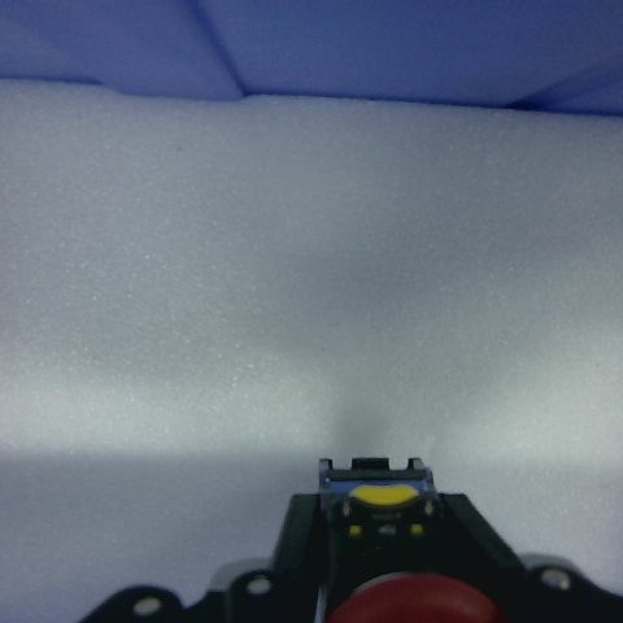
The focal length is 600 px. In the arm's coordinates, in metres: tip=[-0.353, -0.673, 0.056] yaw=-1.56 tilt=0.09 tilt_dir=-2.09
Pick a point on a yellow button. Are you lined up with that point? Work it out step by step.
Yellow button: pixel (371, 493)
Going straight down, the gripper lands at: (363, 474)
Gap right in the picture ≈ -0.004 m
Gap up in the picture ≈ 0.017 m (measured in the arm's xy plane; from this camera angle, the point appears below the landing spot)
Picture right, in the arm's axes = (cos(yaw), sin(yaw)) = (cos(-1.56), sin(-1.56)) = (0.011, -1.000)
Picture up, in the arm's axes = (-sin(yaw), cos(yaw)) = (1.000, 0.011)
Move = gap right · picture right + gap up · picture up = -0.004 · (0.011, -1.000) + 0.017 · (1.000, 0.011) = (0.017, 0.004) m
Target = tip + move = (-0.353, -0.673) + (0.017, 0.004) = (-0.336, -0.669) m
Distance to move = √(0.017² + 0.004²) = 0.017 m
Lined up (within 0.02 m)? 0.017 < 0.02, so yes
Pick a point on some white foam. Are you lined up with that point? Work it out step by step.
White foam: pixel (183, 301)
Going straight down, the gripper lands at: (363, 474)
Gap right in the picture ≈ -0.053 m
Gap up in the picture ≈ 0.059 m
Picture right, in the arm's axes = (cos(yaw), sin(yaw)) = (cos(-1.56), sin(-1.56)) = (0.011, -1.000)
Picture up, in the arm's axes = (-sin(yaw), cos(yaw)) = (1.000, 0.011)
Move = gap right · picture right + gap up · picture up = -0.053 · (0.011, -1.000) + 0.059 · (1.000, 0.011) = (0.058, 0.054) m
Target = tip + move = (-0.353, -0.673) + (0.058, 0.054) = (-0.295, -0.619) m
Distance to move = √(0.058² + 0.054²) = 0.079 m
Lined up (within 0.02 m)? 0.079 ≥ 0.02, so no
